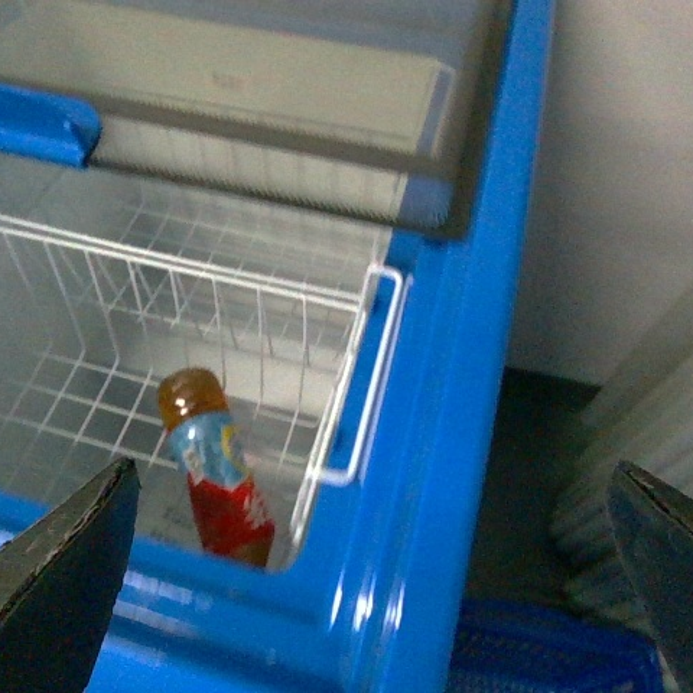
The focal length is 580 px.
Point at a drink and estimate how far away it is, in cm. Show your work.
Location: (212, 469)
Endpoints: (186, 482), (243, 460)
Size in pixels = √((243 − 186)² + (482 − 460)²) = 61 px
Physical size ≈ 5.0 cm
Distance from the camera = focal length × physical size ÷ size in pixels = 580 × 5.0 ÷ 61 = 47.5 cm
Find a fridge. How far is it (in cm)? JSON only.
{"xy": [472, 361], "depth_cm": 26.5}
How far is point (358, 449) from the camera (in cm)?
30.2
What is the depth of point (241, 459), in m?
0.483
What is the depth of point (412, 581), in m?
0.224
